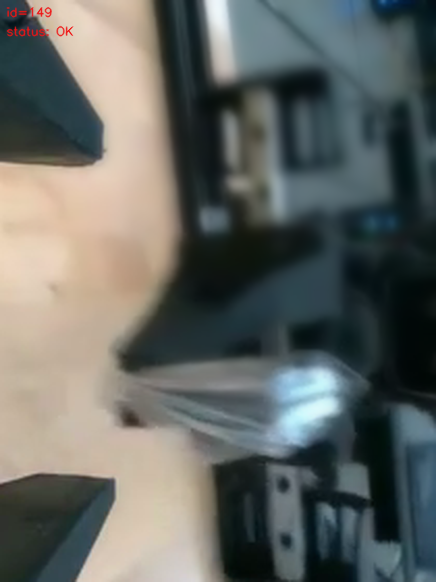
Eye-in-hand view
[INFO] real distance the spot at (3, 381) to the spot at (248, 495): 177 mm.
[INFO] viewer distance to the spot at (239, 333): 189 mm.
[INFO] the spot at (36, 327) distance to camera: 407 mm.
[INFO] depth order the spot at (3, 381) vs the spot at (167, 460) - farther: The spot at (167, 460).
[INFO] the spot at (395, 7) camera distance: 5461 mm.
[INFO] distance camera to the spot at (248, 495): 262 mm.
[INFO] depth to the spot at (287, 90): 229 mm.
